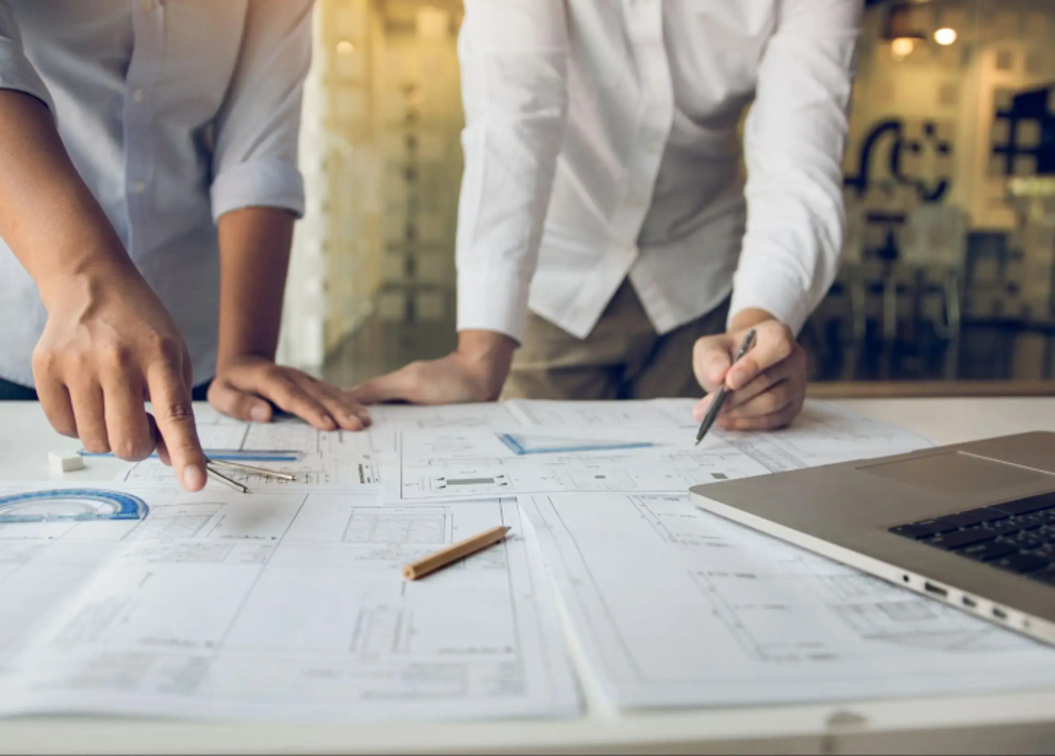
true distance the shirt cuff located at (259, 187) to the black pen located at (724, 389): 550 millimetres
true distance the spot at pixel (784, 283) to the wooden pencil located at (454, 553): 653 millimetres
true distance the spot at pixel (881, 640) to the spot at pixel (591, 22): 932 millimetres
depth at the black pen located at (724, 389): 1175 millimetres
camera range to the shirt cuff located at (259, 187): 1355 millimetres
